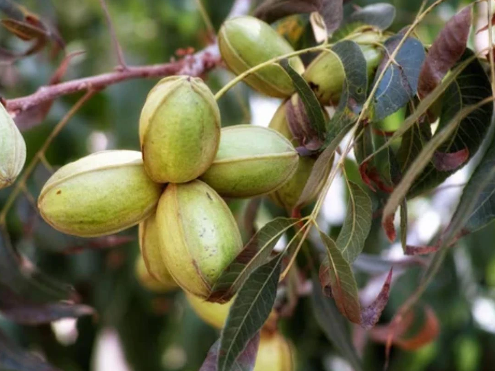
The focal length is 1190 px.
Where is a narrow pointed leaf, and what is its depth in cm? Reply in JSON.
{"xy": [422, 163], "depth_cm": 39.7}
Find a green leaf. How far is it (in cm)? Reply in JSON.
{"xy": [464, 130], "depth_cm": 45.9}
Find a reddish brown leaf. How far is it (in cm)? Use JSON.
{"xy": [445, 51], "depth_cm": 44.3}
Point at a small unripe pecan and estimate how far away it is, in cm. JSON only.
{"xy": [98, 194], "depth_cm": 43.8}
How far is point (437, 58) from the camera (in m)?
0.443
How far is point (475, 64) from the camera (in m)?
0.461
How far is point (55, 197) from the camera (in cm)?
44.3
